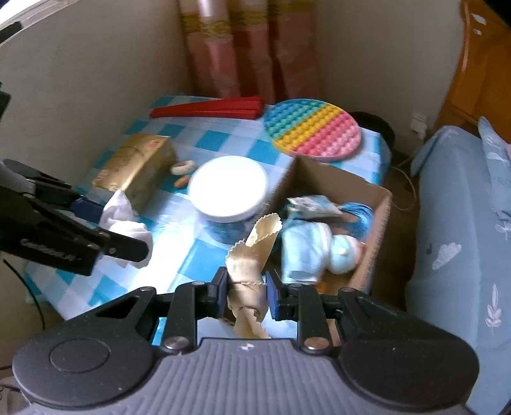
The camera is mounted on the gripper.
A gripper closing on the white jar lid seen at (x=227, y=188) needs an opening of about 4 in.
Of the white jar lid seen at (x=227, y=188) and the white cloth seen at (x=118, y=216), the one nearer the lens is the white cloth.
